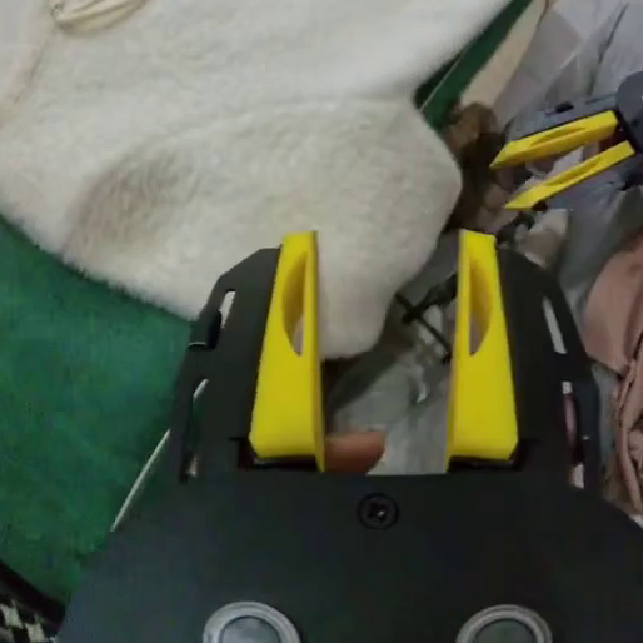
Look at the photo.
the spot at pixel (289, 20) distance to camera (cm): 17
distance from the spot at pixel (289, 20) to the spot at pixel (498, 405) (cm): 23
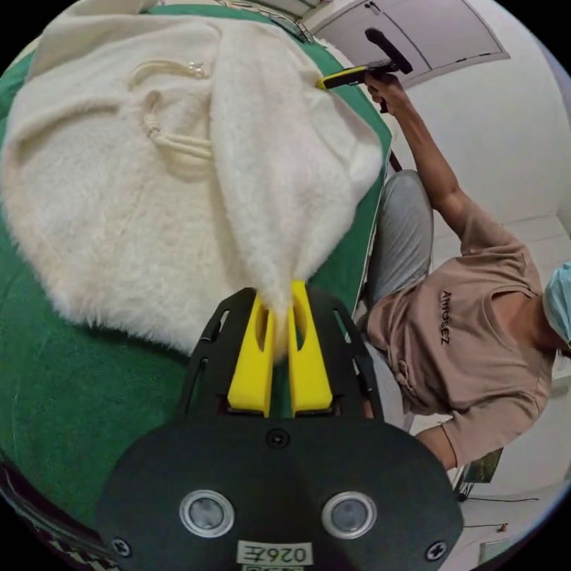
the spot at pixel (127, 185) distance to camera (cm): 9
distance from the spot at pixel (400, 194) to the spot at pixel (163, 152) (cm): 44
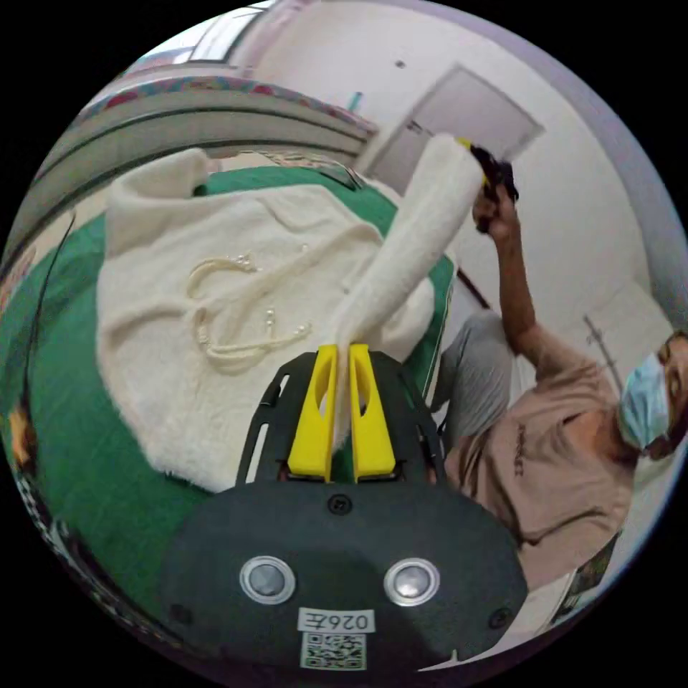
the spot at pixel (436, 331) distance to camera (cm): 39
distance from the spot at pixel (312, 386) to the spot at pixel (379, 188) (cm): 102
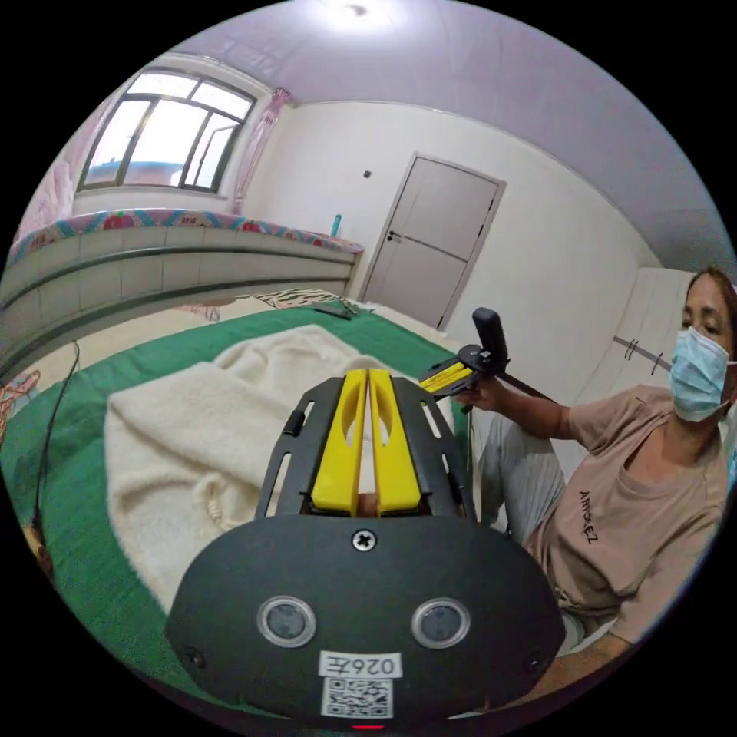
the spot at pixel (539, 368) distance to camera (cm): 205
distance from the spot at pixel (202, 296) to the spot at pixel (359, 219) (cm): 199
